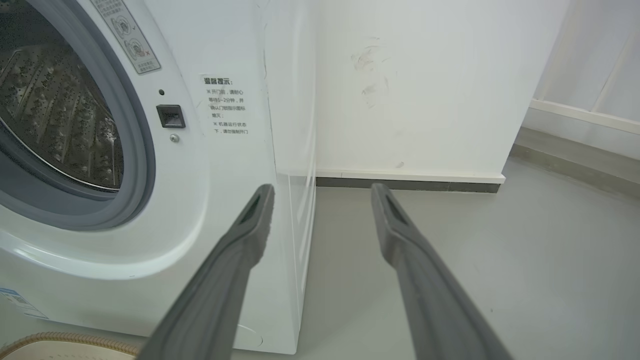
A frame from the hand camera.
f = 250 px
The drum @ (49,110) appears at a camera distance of 492 millimeters.
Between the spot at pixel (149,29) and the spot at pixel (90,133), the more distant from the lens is the spot at pixel (90,133).
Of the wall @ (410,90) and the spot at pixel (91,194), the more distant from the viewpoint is the wall @ (410,90).
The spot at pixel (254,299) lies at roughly 365 millimeters from the camera.
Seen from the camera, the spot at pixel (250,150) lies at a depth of 227 millimeters.
